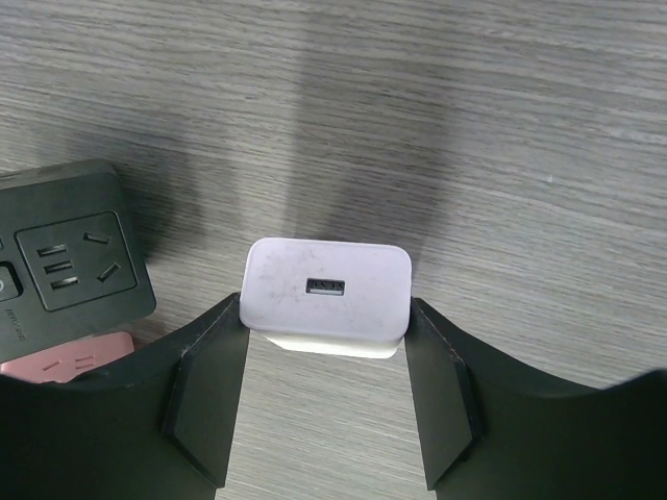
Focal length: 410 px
- Could you figure out which of the point at <557, 102> and the point at <131, 75> is farther away?
- the point at <131, 75>
- How far into the scene is the USB port seen at <324, 286>, counting from the camera? Roughly is fine.
- 14 centimetres
- How much distance separates the camera from the point at <261, 256>? Roughly is fine.
- 14 centimetres
